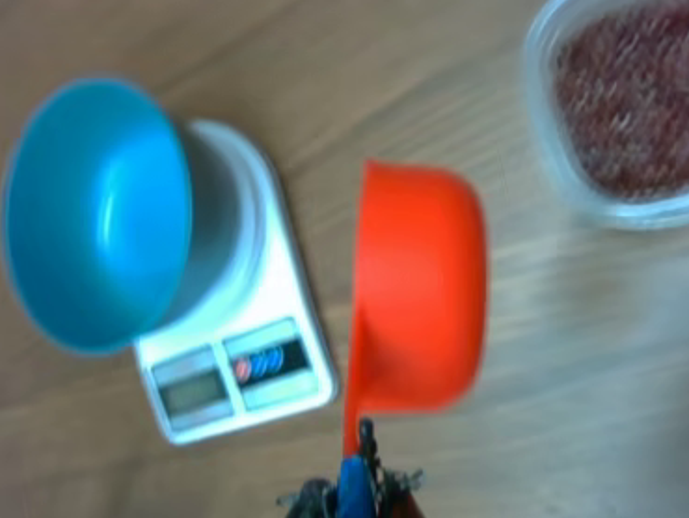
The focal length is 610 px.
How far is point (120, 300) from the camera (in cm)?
42.7
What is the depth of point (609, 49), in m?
0.285
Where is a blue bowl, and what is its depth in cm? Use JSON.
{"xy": [99, 183], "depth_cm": 43.3}
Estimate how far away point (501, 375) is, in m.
0.357
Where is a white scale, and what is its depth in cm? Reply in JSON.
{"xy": [235, 362], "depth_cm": 42.0}
